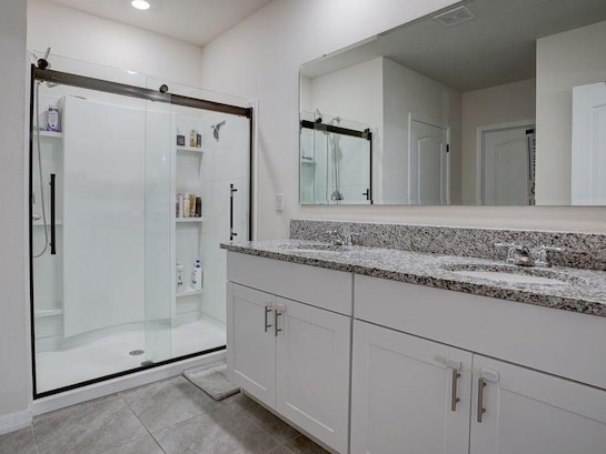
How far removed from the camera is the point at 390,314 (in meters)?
1.23

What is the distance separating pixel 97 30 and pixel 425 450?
339 centimetres

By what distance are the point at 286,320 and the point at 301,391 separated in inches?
11.5

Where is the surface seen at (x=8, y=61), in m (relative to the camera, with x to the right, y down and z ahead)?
(-1.35, -0.76, 1.78)

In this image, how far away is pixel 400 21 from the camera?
1.81 m

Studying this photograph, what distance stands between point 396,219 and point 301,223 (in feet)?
2.24

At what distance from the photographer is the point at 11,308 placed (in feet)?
6.05

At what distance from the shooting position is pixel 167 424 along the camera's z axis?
1.86 meters

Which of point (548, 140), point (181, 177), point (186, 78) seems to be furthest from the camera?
point (186, 78)

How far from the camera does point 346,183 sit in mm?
2145

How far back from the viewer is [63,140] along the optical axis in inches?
103

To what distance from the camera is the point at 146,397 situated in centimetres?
212

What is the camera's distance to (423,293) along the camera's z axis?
45.0 inches

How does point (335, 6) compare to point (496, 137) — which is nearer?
point (496, 137)

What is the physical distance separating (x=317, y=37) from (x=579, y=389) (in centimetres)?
214

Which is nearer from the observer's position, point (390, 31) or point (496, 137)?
point (496, 137)

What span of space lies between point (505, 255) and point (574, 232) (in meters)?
0.25

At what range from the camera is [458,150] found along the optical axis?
1656 millimetres

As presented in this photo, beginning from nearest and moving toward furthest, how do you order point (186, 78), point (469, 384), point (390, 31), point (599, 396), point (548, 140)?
point (599, 396) → point (469, 384) → point (548, 140) → point (390, 31) → point (186, 78)

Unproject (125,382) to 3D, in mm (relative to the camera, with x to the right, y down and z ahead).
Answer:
(-1005, 880, 2212)

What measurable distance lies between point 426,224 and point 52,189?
6.89ft

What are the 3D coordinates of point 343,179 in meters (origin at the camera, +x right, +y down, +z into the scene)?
(0.23, -0.28, 2.17)
